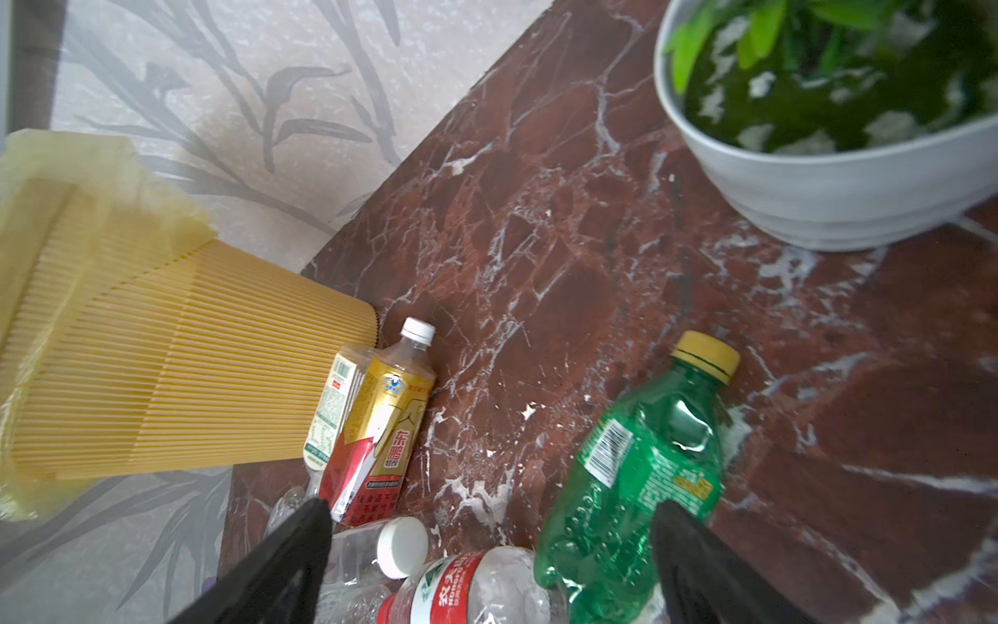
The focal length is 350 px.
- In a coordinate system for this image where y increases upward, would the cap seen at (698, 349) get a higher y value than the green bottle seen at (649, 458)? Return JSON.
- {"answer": "yes"}
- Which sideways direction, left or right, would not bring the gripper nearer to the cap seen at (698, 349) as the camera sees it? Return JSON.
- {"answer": "left"}
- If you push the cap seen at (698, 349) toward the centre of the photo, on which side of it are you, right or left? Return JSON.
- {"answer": "right"}
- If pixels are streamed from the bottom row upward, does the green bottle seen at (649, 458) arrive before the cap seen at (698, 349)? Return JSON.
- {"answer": "yes"}
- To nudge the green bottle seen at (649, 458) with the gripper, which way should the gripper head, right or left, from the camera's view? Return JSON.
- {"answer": "right"}
